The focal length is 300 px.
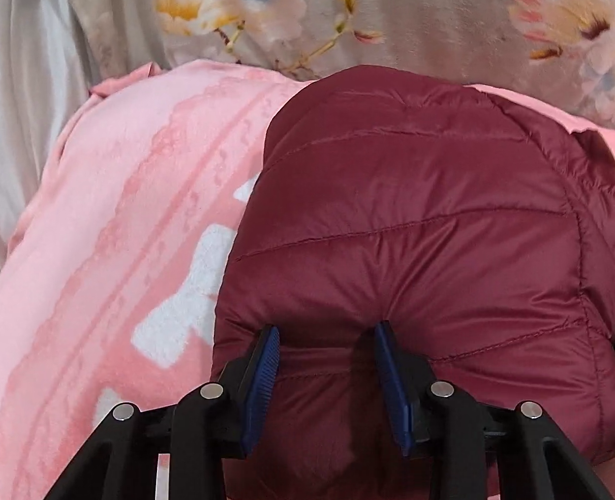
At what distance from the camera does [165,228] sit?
0.828 feet

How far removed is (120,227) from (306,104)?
206 mm

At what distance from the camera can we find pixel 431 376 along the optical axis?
7.6cm

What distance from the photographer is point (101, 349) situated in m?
0.175

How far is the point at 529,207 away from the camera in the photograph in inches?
4.55

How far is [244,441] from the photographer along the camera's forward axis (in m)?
0.062

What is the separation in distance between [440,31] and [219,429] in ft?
1.497

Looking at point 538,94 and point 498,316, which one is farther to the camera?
point 538,94

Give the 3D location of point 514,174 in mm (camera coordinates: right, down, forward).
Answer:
(106, -40, 127)

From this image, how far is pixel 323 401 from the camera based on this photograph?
9.9cm

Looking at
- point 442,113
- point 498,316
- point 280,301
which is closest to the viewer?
point 498,316

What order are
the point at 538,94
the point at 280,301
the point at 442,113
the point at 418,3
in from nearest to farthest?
the point at 280,301, the point at 442,113, the point at 418,3, the point at 538,94

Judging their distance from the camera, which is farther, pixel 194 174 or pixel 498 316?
pixel 194 174

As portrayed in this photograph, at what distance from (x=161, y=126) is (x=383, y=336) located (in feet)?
1.092

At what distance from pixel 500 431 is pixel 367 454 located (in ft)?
0.165

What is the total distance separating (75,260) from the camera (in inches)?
9.54

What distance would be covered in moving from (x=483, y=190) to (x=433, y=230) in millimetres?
36

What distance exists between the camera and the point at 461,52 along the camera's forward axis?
318 millimetres

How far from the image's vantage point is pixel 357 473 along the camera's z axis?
87 millimetres

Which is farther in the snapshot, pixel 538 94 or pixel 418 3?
pixel 538 94

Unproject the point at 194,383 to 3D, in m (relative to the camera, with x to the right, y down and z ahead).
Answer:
(-0.068, 0.077, 0.158)

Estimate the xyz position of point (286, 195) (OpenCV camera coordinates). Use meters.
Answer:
(-0.011, -0.027, 0.150)

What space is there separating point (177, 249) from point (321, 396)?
183mm
